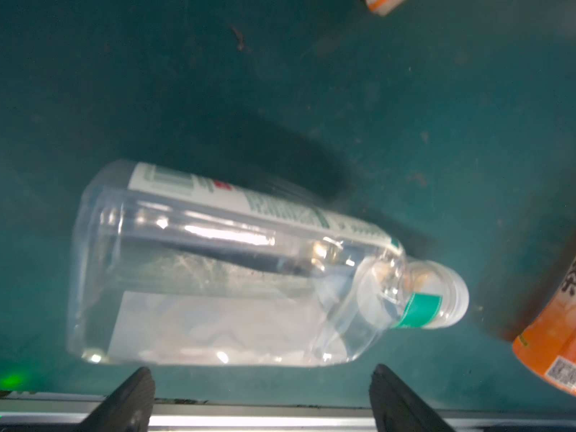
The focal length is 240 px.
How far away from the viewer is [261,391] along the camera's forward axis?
192 millimetres

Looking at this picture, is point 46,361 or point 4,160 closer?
point 4,160

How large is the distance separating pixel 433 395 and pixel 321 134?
11.24 inches

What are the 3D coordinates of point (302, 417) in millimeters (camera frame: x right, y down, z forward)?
(13, 174, 216)

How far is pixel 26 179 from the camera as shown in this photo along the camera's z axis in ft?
0.332

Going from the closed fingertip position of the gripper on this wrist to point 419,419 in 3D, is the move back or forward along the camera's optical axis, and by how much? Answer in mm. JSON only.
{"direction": "back", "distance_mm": 24}

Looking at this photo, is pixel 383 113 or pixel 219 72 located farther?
pixel 383 113

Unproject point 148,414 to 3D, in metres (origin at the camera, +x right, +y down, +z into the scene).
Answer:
(-0.051, 0.067, 0.078)

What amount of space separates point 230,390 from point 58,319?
0.129m

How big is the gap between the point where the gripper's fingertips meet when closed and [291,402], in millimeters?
153

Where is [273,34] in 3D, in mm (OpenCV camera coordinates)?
(-7, -76, 114)

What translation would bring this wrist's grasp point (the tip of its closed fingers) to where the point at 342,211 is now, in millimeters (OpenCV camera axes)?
(45, -58, 66)

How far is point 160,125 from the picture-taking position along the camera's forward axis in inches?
4.38

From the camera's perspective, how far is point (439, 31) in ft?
0.449

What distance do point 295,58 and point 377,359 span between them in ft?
0.733

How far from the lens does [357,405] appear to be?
0.235 metres

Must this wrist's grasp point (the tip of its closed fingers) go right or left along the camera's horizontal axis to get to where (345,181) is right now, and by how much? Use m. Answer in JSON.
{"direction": "right", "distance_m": 0.045}

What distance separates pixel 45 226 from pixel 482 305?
12.72 inches

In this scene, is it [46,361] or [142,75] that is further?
[46,361]

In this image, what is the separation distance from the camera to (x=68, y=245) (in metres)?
0.115

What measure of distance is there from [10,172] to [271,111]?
0.125 metres

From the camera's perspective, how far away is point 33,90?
0.093 meters

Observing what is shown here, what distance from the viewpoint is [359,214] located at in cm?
16.0

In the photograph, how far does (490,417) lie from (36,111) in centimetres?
49.5

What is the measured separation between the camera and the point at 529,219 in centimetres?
20.5
